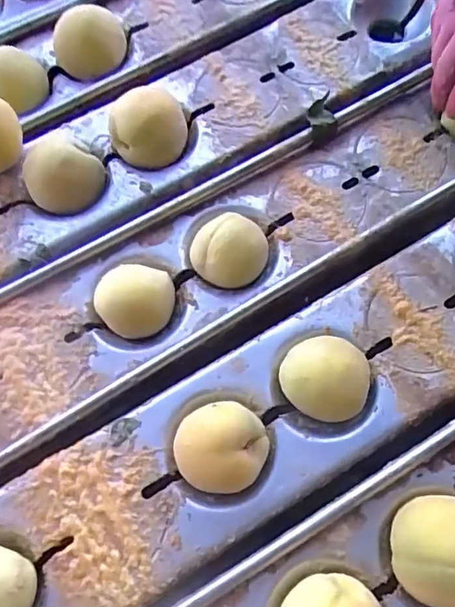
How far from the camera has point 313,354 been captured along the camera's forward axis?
38.0 centimetres

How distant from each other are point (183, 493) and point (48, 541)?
0.10 metres

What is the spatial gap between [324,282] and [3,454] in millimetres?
284

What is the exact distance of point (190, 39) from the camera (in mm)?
551

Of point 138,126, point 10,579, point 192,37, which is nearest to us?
point 10,579

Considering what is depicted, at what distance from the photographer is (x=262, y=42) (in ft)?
1.74

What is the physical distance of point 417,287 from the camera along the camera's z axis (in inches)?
16.48

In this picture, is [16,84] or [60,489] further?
[16,84]

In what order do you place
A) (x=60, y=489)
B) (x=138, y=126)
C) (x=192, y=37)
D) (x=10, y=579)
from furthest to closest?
(x=192, y=37), (x=138, y=126), (x=60, y=489), (x=10, y=579)

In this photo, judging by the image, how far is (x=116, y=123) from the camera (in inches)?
19.39

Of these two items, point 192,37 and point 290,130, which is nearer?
point 290,130

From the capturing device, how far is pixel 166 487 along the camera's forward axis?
0.38m

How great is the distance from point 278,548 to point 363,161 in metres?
0.34

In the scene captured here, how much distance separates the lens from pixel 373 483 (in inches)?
13.81

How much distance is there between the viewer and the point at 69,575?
1.174 ft

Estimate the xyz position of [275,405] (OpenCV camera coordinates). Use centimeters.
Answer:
(3.9, 8.1, 40.0)

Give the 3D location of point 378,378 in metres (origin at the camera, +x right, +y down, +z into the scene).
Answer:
(0.119, 0.059, 0.392)

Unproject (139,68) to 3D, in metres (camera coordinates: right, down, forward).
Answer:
(-0.085, -0.230, 0.523)

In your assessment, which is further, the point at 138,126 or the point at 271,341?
the point at 138,126

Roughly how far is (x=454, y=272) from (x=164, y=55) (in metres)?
0.36

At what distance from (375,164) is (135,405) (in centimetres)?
30.5

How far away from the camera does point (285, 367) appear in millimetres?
385

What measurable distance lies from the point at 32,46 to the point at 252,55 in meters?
0.23
